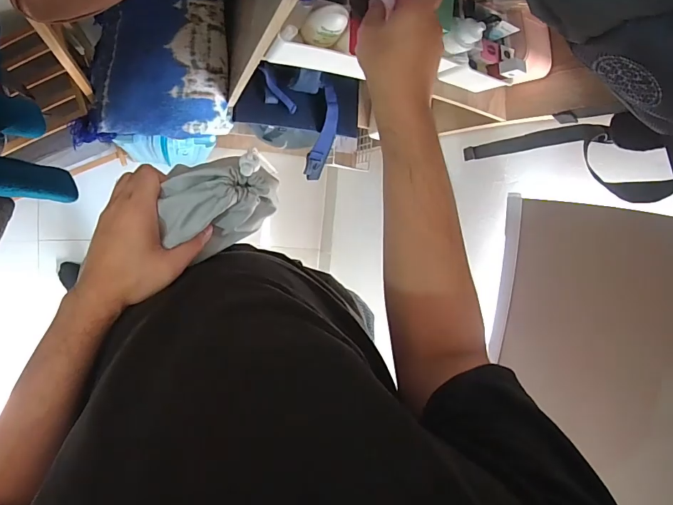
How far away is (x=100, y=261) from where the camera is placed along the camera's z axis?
0.35 meters

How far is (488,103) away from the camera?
1.999 feet

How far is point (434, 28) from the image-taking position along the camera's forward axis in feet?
1.21

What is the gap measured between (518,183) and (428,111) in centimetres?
29.0

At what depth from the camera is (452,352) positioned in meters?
0.37

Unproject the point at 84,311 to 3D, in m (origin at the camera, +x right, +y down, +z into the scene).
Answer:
(-0.216, 0.047, 0.331)

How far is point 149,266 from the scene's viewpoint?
35.7 centimetres

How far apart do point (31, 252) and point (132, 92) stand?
806mm

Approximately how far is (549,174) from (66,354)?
0.62 metres

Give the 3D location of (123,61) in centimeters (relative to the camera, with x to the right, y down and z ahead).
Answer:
(-33.1, -34.7, 64.0)

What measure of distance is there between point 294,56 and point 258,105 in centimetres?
31.6

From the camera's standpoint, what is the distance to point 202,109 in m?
0.70

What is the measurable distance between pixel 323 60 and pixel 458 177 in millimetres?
351

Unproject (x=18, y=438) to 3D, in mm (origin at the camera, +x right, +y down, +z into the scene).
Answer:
(-256, 149, 265)

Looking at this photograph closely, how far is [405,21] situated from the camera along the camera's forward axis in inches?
14.09

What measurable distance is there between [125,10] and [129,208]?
537 millimetres

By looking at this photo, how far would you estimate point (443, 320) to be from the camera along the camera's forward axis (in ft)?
1.21

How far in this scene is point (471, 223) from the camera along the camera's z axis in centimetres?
73.3
